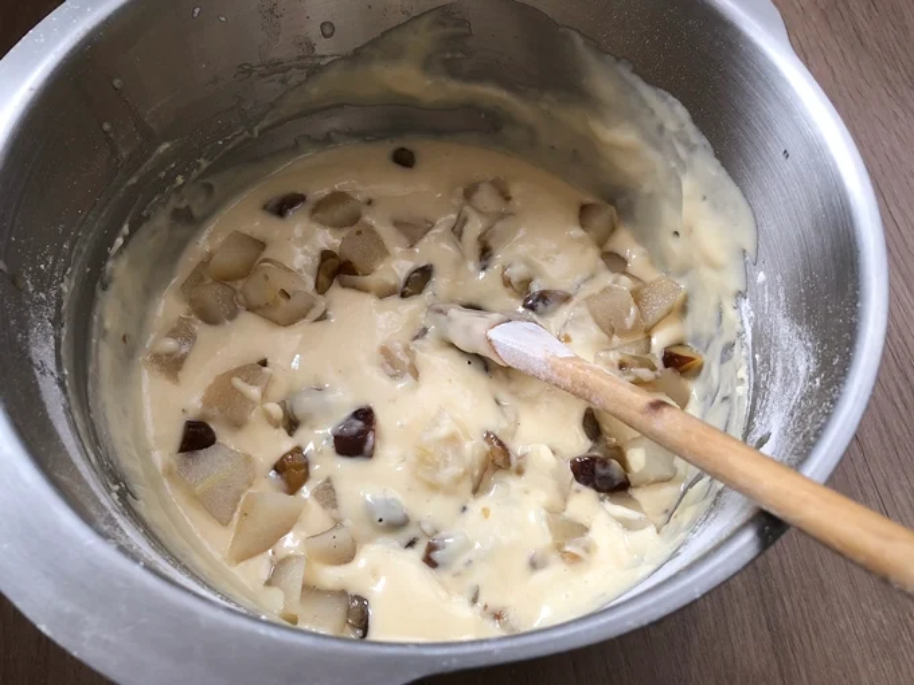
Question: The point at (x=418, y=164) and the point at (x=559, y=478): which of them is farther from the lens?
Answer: point at (x=418, y=164)

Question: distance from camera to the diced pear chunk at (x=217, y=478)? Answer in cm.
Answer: 34.4

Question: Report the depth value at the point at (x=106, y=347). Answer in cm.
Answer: 34.5

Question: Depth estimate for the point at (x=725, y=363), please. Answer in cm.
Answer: 35.0

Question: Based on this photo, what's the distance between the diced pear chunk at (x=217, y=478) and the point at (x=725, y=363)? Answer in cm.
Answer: 14.4

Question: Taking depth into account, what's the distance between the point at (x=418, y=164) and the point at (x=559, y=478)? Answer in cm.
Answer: 11.6

